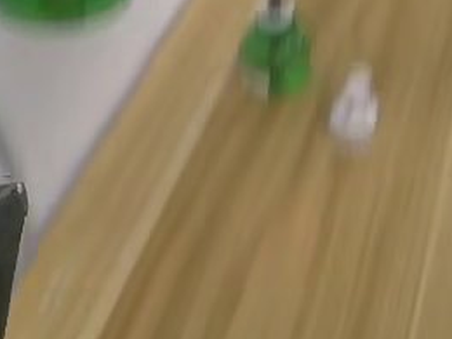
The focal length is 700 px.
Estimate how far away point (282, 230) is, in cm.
35.2
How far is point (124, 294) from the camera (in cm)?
33.8
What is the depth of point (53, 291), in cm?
34.3
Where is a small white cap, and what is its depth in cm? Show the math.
Pixel: (353, 119)
Endpoints: (334, 104), (378, 104)
Span in pixels = 378 − 334 = 44 px
True span ≈ 2.3 cm
Depth = focal length × true span ÷ span in pixels = 700 × 2.3 ÷ 44 = 36.6 cm
